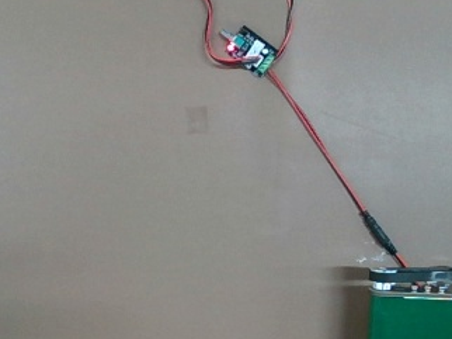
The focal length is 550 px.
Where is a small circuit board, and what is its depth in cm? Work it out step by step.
Position in the image: (244, 44)
Endpoints: (230, 33), (269, 65)
Apparent size = sqrt((269 - 230)^2 + (65 - 33)^2) = 50 px
Real size: about 5.5 cm
Depth = focal length * real size / apparent size = 550 * 5.5 / 50 = 60.5 cm
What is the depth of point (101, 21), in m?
0.60
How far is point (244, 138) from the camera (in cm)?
60.7
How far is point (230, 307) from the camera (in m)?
0.62
